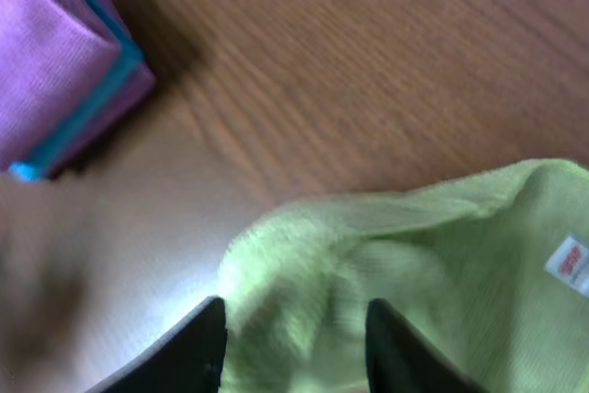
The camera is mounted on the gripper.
**Question:** Suppose the white tag seen at (583, 268) gets bumped leftward in the photo. Does that move it toward the centre?
**Answer:** yes

**Question:** Should a centred tool travel towards or away from the left side of the frame to grab the white tag seen at (583, 268)?
**Answer:** away from

